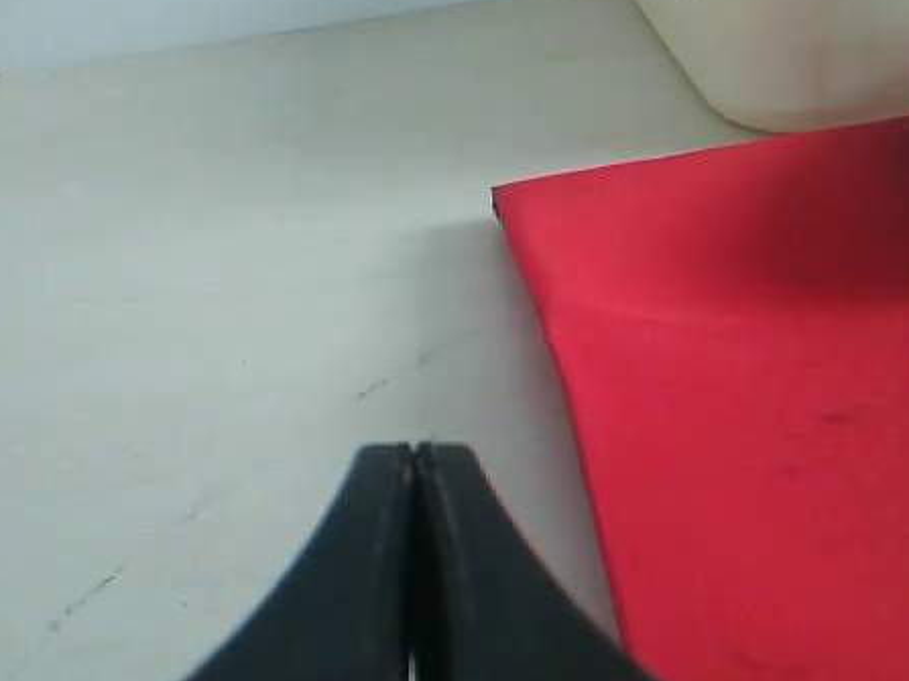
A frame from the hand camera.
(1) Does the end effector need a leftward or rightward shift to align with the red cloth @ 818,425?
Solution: Right
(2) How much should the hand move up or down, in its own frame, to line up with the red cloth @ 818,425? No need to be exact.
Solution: 4 in down
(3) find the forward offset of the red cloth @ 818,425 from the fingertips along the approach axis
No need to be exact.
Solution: Approximately 7 in
